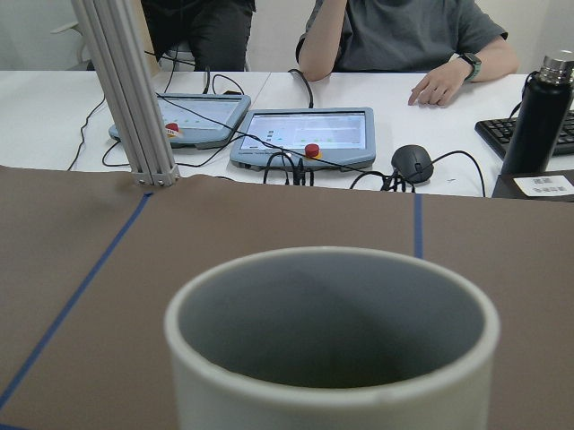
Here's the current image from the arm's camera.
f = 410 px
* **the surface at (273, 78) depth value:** 1216 millimeters
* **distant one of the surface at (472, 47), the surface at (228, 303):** the surface at (472, 47)
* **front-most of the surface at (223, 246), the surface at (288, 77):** the surface at (223, 246)
